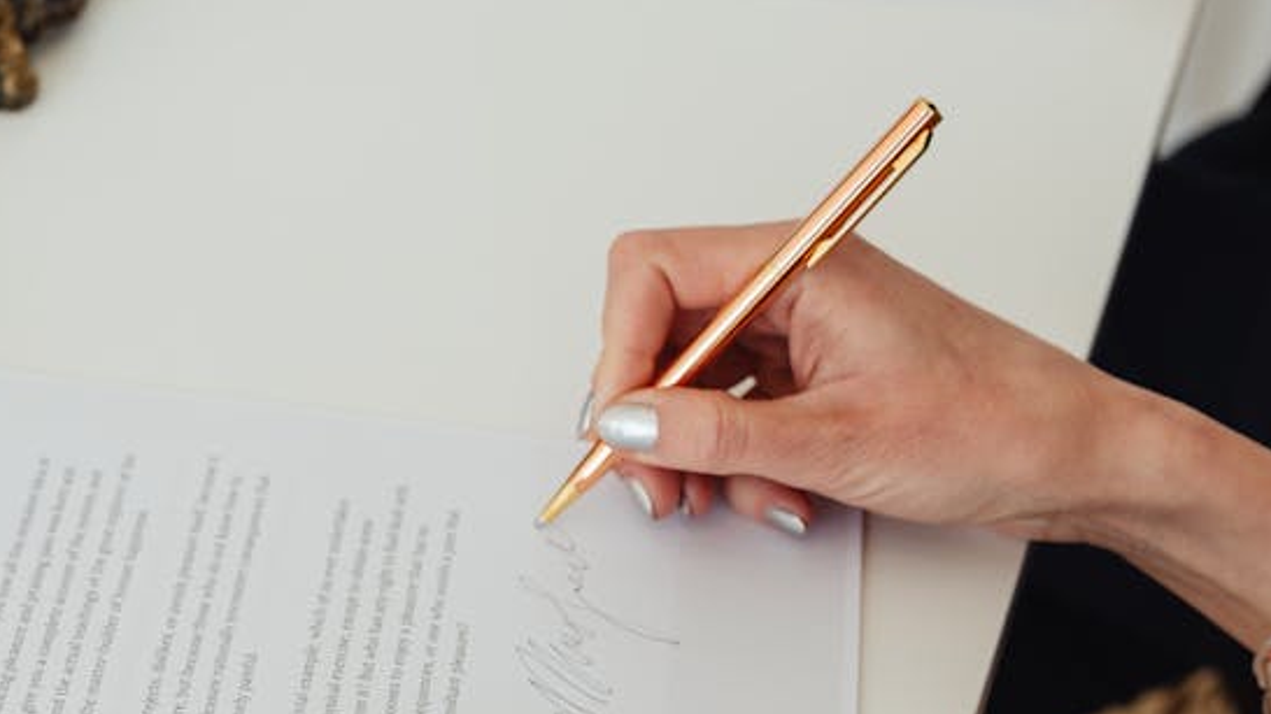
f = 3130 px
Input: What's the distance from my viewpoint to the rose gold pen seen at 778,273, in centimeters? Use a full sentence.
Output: From the lens, the rose gold pen seen at 778,273 is about 65.2 centimeters away.
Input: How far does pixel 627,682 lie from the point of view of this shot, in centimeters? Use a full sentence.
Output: The estimated depth of pixel 627,682 from the camera is 63.9 centimeters.
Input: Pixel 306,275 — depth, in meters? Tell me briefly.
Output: The camera is separated from pixel 306,275 by 0.723 meters.
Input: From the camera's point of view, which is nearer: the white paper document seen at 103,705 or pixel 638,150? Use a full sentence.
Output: Comparing the white paper document seen at 103,705 and pixel 638,150, the smaller distance from the camera belongs to the white paper document seen at 103,705.
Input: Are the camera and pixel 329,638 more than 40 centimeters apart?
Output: Yes
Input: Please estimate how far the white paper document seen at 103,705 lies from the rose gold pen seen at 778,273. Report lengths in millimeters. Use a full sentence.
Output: Going straight from the white paper document seen at 103,705 to the rose gold pen seen at 778,273 covers 166 millimeters.
